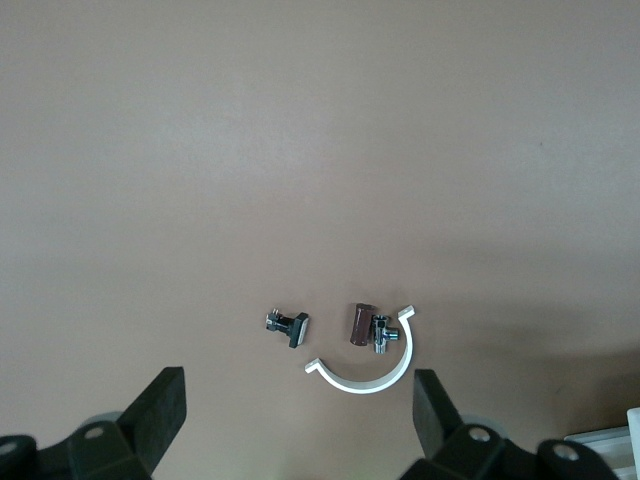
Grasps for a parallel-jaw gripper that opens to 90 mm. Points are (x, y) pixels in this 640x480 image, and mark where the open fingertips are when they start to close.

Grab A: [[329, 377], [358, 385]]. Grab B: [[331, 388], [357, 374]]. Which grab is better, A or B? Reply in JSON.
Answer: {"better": "B", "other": "too_narrow"}

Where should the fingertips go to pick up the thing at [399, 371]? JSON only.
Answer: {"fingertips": [[374, 400], [375, 367]]}

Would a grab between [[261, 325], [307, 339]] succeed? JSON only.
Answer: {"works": true}

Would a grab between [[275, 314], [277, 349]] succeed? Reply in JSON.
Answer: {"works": false, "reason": "slips"}

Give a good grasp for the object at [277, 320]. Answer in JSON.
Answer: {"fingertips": [[287, 347], [288, 311]]}

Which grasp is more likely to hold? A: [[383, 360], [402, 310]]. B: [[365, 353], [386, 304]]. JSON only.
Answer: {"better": "B", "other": "blocked"}

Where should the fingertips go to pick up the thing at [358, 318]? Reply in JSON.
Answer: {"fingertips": [[370, 353], [378, 302]]}

